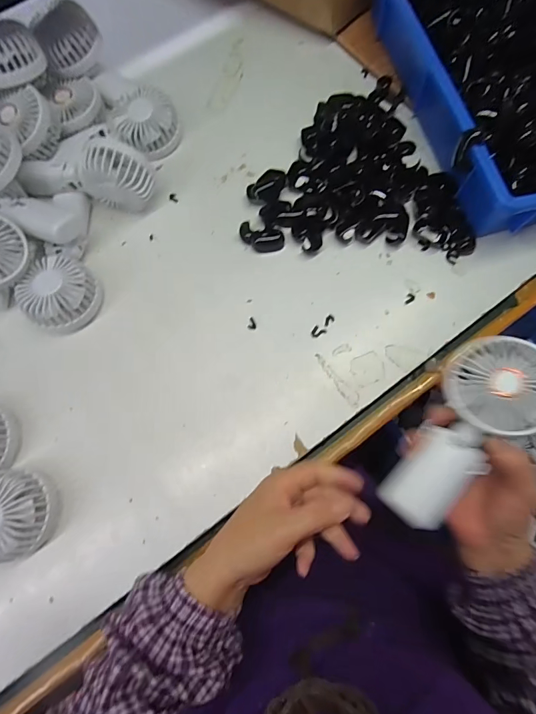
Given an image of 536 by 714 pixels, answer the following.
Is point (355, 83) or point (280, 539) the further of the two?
point (355, 83)

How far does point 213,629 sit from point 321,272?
38.3 cm

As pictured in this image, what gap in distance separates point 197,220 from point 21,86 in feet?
0.864

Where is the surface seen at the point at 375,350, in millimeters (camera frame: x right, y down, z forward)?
(127, -7, 440)

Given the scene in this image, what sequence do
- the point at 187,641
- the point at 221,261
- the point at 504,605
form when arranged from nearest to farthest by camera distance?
the point at 187,641 → the point at 504,605 → the point at 221,261

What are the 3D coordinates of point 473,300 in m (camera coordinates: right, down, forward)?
(0.250, -0.070, 0.455)

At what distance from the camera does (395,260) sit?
47.2 centimetres

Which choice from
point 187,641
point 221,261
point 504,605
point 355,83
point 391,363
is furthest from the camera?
point 355,83

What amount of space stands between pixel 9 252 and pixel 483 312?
565 mm

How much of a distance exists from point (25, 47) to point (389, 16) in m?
0.482

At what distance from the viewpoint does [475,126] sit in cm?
42.3

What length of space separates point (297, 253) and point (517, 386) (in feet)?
0.930

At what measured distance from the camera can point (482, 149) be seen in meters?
0.412

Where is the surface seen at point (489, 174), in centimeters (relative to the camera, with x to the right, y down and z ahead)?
(24.2, -19.9, 40.7)

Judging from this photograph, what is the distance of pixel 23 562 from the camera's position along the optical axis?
14.97 inches

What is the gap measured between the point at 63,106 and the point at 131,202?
0.177 meters

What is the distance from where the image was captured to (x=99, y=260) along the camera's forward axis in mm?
477

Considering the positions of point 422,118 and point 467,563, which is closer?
point 467,563

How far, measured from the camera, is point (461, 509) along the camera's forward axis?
35.0 centimetres

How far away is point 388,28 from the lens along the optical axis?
0.538m

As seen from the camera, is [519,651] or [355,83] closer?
[519,651]

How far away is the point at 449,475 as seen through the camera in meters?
0.321

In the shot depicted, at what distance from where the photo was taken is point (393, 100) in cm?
53.8
